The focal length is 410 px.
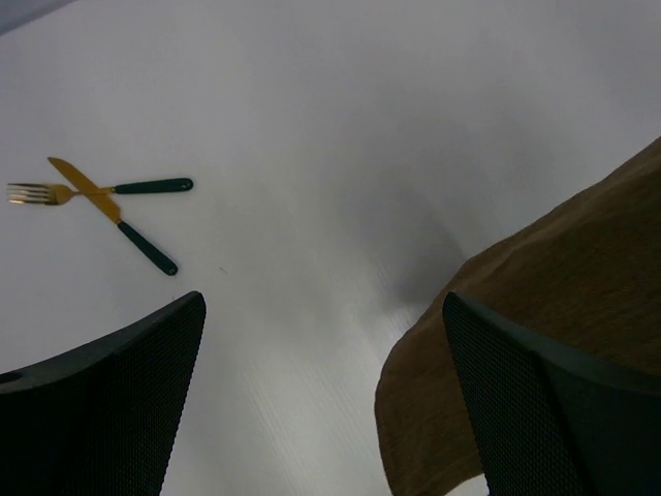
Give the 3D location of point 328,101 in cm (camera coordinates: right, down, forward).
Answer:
(-0.3, -16.8, 45.8)

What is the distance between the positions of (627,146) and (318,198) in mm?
357

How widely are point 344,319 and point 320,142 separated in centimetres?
19.8

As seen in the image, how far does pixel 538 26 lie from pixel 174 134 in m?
0.441

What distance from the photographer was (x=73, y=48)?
18.11 inches

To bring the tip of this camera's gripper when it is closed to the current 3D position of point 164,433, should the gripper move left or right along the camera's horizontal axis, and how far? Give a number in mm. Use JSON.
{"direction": "left", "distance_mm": 43}

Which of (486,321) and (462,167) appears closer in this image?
(486,321)

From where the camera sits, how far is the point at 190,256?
0.438m

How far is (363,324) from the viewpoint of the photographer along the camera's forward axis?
1.417ft

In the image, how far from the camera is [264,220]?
0.443 m

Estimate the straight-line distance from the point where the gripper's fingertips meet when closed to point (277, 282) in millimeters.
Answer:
292

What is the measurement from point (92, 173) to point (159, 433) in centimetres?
42.4

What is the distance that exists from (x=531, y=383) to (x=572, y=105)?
48.3cm

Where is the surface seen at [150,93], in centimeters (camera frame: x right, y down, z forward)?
(-20.5, -17.8, 45.6)

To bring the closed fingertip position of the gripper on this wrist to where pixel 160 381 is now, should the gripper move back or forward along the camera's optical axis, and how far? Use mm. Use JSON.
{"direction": "back", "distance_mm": 41}

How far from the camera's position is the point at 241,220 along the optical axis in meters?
0.443

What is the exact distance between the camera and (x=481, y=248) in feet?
1.452

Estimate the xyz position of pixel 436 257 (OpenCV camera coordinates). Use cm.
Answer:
(11.4, 0.8, 44.1)

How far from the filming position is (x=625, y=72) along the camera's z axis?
0.466m

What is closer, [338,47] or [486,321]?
[486,321]

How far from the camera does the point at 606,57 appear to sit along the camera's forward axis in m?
0.468

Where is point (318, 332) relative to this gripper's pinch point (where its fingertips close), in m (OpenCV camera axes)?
(-0.010, 0.069, 0.281)

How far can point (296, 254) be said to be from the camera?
0.439m

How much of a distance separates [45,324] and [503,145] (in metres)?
0.536
